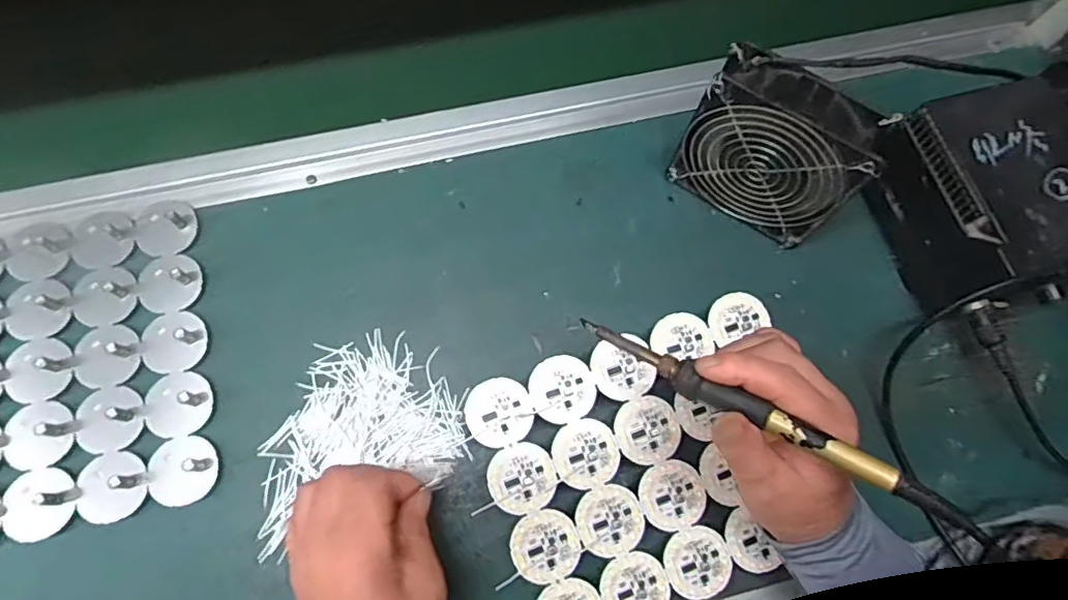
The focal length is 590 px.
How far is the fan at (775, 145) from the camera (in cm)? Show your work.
Edges: (702, 96), (861, 188)
Real size parallel to the image plane ≈ 13.0 cm
Size in pixels = sqrt((861 - 702)^2 + (188 - 96)^2) = 184 px
Distance = focal length * real size / size in pixels = 590 * 13.0 / 184 = 41.7 cm
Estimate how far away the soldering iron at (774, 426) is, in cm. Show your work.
Edges: (582, 324), (982, 532)
Real size parallel to the image plane ≈ 23.5 cm
Size in pixels = sqrt((982 - 582)^2 + (532 - 324)^2) = 451 px
Distance = focal length * real size / size in pixels = 590 * 23.5 / 451 = 30.7 cm
